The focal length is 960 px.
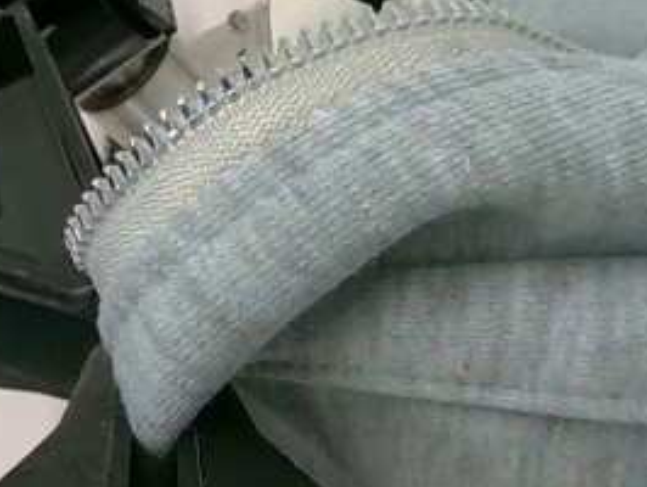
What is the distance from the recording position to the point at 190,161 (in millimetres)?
102

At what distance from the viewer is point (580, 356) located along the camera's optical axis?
0.119 meters

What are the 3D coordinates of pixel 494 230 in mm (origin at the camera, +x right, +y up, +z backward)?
(19, 2, -112)

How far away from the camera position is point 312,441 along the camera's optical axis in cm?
12.1

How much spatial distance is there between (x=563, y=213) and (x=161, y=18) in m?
0.394

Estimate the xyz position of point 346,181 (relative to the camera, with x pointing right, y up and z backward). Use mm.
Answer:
(2, 6, -97)

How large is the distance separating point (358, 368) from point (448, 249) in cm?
1.8

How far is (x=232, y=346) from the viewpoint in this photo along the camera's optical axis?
9.8 centimetres

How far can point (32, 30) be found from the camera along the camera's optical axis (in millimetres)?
211

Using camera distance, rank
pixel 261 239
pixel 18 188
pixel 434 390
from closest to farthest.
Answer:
pixel 261 239
pixel 434 390
pixel 18 188

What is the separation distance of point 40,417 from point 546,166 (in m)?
0.452

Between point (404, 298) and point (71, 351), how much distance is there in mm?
113

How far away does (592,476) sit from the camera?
0.124 meters

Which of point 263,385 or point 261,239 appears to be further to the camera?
point 263,385

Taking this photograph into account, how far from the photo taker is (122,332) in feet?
0.331

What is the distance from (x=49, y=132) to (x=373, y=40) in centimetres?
11.0

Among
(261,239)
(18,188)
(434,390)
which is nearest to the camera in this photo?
(261,239)

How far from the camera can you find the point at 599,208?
0.112 meters

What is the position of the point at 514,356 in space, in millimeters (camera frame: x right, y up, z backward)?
(22, -13, -119)

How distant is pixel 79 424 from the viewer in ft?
0.358

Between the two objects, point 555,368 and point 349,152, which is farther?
point 555,368

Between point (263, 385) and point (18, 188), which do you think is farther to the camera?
point (18, 188)

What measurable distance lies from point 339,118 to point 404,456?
0.046 metres
